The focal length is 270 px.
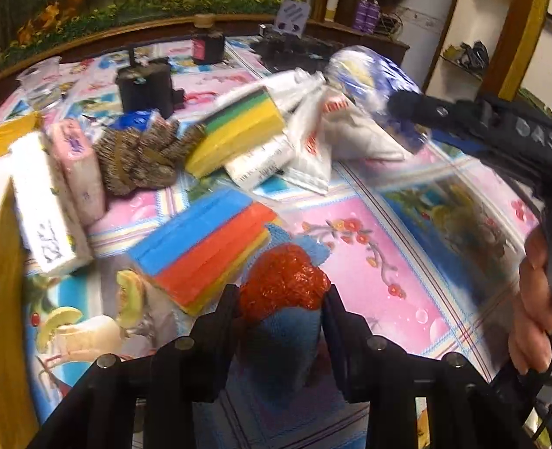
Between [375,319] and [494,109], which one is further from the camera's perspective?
[375,319]

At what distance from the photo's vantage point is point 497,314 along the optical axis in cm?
14.8

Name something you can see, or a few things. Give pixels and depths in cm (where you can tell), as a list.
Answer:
- yellow-rimmed box (3, 260)
- blue cloth (284, 342): 9.5 cm
- flowered table (391, 234): 18.9 cm
- green-and-yellow sponge (241, 129): 17.3 cm
- blue-printed tissue bag (369, 77): 14.4 cm

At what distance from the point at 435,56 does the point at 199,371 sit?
4.869 feet

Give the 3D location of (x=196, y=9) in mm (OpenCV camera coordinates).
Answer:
(-393, -1045, 953)

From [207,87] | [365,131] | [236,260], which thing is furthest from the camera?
[207,87]

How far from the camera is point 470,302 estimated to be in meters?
0.15

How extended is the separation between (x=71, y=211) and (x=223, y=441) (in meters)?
0.14

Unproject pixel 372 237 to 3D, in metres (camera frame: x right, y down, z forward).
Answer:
(0.070, 0.010, 0.184)

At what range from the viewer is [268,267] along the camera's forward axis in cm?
10.7

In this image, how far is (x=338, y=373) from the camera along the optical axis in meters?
0.07

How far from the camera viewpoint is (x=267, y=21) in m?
1.08

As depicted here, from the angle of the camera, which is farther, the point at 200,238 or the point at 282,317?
the point at 200,238

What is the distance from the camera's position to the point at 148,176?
0.561ft

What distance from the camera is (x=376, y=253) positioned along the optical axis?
175 millimetres

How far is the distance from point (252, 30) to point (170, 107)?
119.8 cm

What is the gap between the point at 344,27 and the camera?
3.947ft
